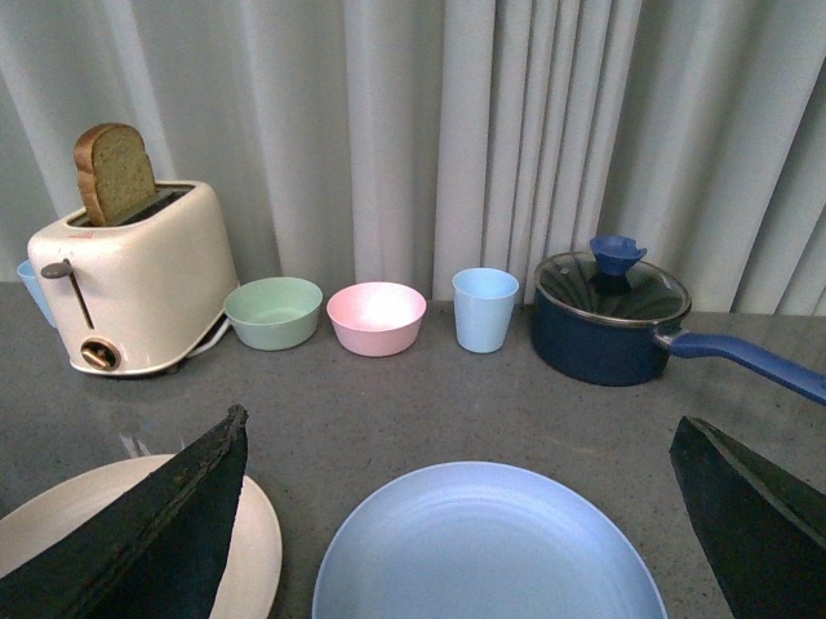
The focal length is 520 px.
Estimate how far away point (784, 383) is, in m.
0.434
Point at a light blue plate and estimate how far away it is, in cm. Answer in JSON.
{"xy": [485, 556], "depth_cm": 37.5}
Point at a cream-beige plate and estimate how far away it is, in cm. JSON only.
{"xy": [52, 510], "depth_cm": 38.4}
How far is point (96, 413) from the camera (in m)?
0.513
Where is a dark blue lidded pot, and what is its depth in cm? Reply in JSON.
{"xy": [613, 315], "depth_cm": 52.8}
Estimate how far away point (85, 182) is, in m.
0.518
